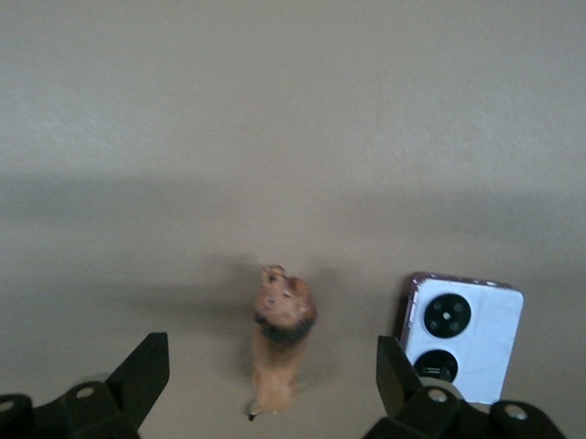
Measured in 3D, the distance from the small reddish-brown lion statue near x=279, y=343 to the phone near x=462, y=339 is 0.130 m.
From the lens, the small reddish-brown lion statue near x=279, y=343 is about 0.184 m away.
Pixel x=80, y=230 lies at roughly 0.232 m from the camera.
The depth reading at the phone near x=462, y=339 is 0.234 m.
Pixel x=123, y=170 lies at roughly 0.227 m from the camera.
